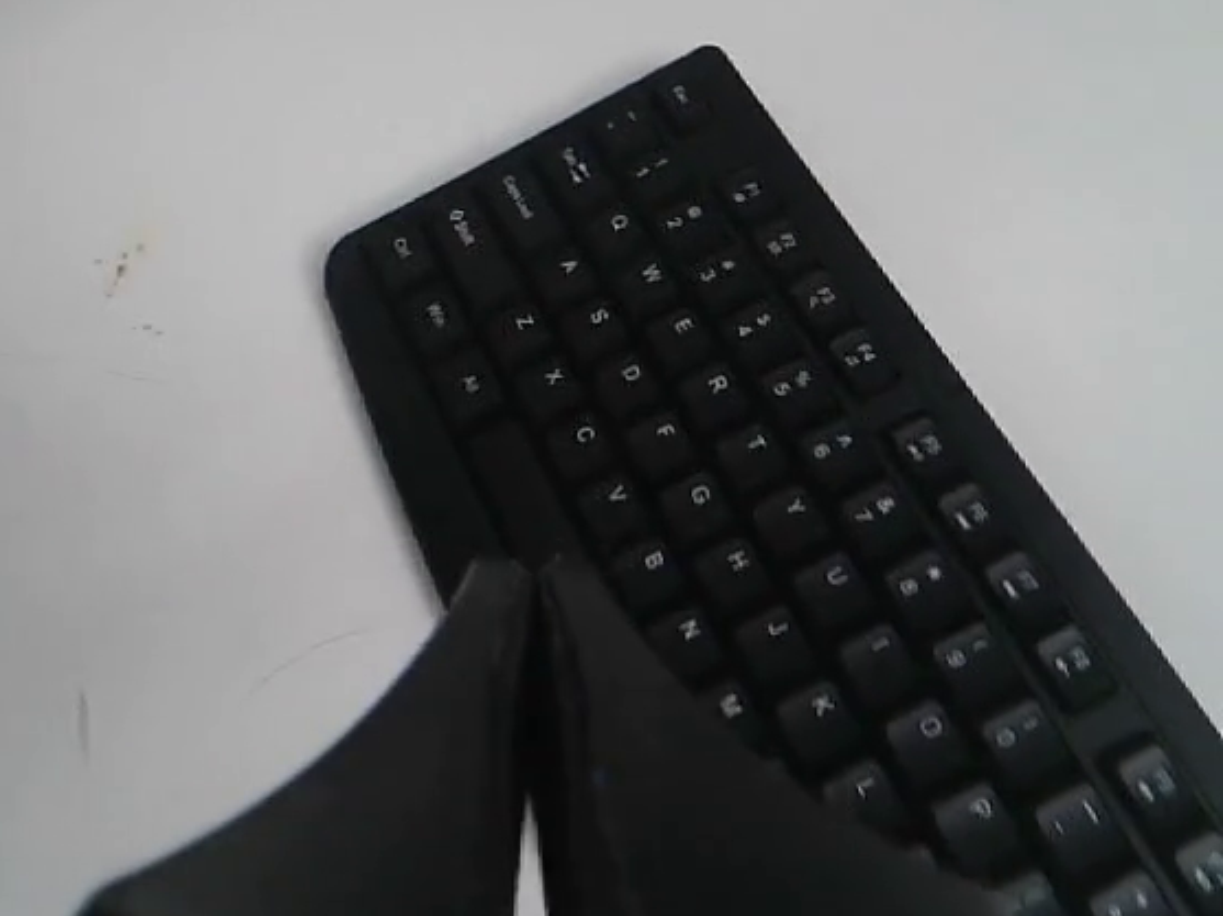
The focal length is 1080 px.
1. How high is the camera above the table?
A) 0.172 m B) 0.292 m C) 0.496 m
B) 0.292 m
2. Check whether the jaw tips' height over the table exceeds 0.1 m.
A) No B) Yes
B) Yes
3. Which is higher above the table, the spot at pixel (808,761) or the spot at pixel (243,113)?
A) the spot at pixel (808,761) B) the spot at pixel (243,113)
A) the spot at pixel (808,761)
